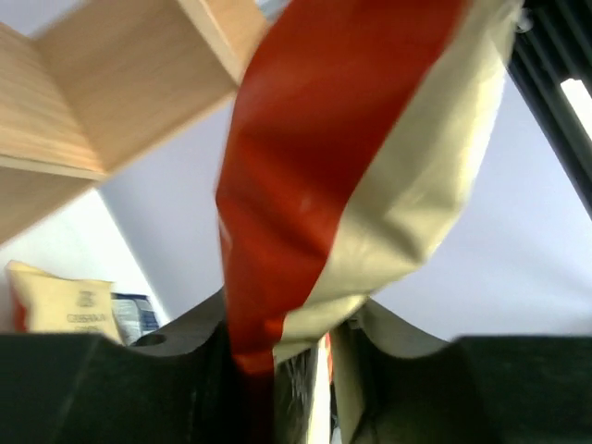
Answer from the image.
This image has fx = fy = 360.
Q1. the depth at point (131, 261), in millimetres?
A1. 799 millimetres from the camera.

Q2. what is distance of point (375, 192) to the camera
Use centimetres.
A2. The camera is 6.7 centimetres from point (375, 192).

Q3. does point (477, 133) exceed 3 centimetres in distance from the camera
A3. Yes

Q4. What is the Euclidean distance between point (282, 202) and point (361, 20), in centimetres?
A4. 3.4 centimetres

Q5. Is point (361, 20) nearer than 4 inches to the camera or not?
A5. Yes

